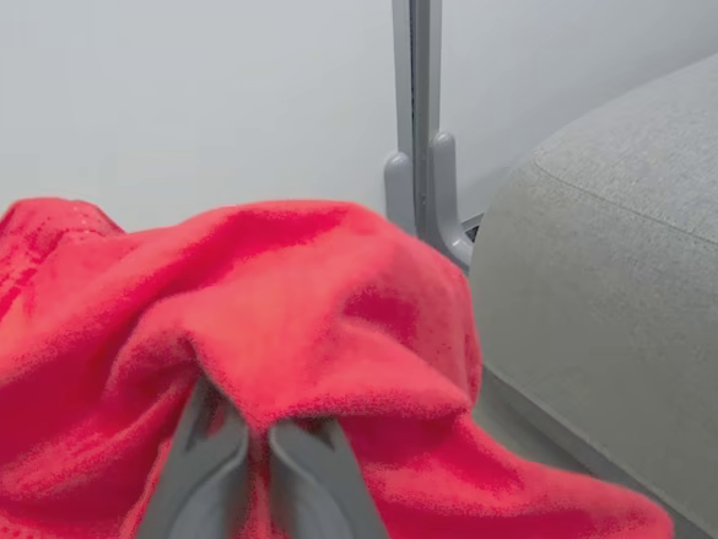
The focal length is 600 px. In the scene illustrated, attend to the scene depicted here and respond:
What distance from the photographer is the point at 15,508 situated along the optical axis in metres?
0.10

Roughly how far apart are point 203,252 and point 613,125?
0.55 metres

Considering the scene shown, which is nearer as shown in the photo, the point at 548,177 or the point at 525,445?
the point at 548,177

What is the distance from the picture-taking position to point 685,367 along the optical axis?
0.47 metres

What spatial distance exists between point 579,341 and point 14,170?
1.740 feet

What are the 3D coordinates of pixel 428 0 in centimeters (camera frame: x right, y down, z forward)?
(8.1, -32.0, 75.7)

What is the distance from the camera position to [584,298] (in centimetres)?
52.9

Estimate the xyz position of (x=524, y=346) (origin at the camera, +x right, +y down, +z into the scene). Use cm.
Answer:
(16.1, 7.7, 61.2)

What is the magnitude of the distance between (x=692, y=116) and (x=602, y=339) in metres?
0.21

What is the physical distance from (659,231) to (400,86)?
40.5cm

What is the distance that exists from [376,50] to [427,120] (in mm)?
141

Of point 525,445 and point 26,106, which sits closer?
point 26,106

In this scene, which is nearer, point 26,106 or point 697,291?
point 697,291

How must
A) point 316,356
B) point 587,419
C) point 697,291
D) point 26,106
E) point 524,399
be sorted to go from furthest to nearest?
point 524,399 → point 587,419 → point 26,106 → point 697,291 → point 316,356

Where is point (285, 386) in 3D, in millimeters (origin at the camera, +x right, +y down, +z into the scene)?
(-11, 17, 88)

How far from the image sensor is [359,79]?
0.74m

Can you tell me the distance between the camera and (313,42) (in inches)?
26.62

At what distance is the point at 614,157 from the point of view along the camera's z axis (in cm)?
54.3

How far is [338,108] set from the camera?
73.6 cm

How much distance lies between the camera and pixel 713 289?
1.460 feet

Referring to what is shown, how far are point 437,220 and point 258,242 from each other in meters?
0.83

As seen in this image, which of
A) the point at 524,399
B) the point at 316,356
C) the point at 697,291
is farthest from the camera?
the point at 524,399

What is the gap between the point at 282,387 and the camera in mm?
88
